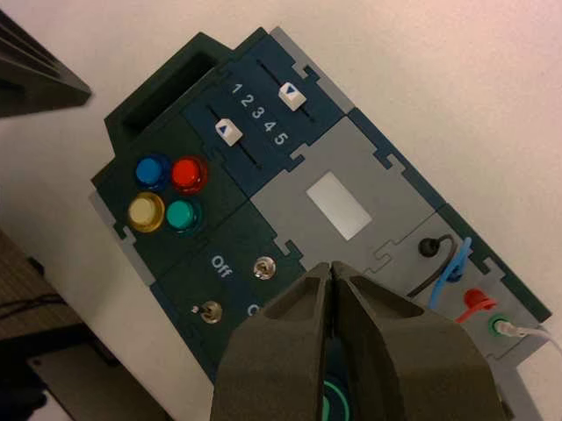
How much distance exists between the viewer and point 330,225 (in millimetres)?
278

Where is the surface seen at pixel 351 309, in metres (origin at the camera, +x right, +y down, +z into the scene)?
(0.020, 0.028, 0.104)

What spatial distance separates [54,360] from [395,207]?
20.89 inches

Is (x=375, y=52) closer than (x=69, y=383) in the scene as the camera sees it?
Yes

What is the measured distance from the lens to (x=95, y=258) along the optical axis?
1.382 feet

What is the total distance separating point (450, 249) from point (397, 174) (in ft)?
0.214

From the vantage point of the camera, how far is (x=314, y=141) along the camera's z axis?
0.290 meters

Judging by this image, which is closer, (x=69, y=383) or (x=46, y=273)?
(x=46, y=273)

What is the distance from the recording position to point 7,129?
0.478m

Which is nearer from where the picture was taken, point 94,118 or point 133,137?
point 133,137

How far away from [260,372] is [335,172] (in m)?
0.225

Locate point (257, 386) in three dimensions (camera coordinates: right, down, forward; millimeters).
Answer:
(-4, 33, 70)

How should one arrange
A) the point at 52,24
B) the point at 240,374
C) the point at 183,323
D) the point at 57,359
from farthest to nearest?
the point at 57,359 > the point at 52,24 > the point at 183,323 > the point at 240,374

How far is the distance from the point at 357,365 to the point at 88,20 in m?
0.533

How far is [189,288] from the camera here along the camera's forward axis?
0.302 meters

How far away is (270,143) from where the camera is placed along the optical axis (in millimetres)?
299

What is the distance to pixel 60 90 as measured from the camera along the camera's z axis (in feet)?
0.692

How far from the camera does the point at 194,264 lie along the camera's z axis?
30.3cm

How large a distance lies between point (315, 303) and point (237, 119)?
0.237 meters

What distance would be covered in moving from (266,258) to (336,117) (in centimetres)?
12.1

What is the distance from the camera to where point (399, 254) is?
0.262 m

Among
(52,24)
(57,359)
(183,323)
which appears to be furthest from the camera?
(57,359)

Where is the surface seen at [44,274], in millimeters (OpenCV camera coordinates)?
(-260, 71, 434)
